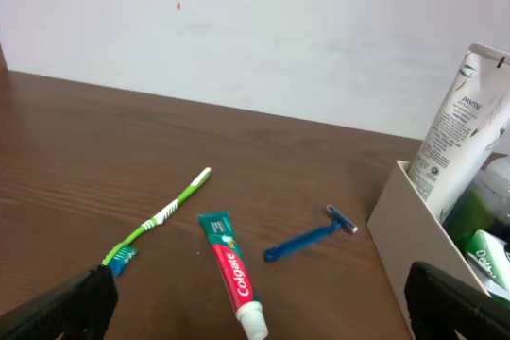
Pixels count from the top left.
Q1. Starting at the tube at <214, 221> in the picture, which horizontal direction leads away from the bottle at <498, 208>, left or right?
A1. Left.

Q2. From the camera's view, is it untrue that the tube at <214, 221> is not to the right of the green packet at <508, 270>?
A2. No.

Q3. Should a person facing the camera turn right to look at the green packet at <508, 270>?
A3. No.

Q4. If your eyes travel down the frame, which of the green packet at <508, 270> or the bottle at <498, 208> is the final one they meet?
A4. The green packet.

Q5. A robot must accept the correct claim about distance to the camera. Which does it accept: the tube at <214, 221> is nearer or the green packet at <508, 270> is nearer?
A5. The green packet is nearer.

